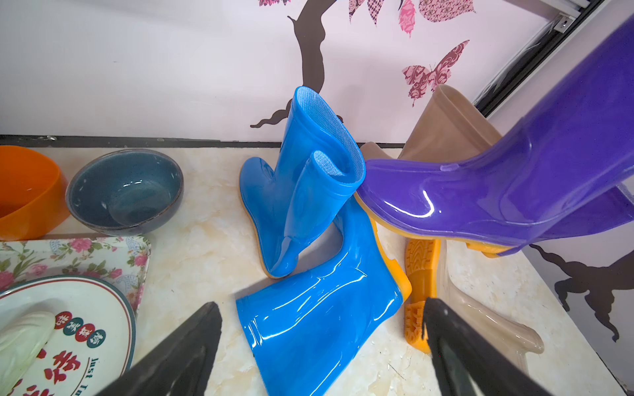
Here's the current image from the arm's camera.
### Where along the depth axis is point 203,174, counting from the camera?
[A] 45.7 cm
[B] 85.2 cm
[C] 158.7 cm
A

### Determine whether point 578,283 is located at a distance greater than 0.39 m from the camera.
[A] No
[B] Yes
B

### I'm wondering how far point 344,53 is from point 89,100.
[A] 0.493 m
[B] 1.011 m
A

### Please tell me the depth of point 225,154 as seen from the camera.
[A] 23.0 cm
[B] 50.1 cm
B

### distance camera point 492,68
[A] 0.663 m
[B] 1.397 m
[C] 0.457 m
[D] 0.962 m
A

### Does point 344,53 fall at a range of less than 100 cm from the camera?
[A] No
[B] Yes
B

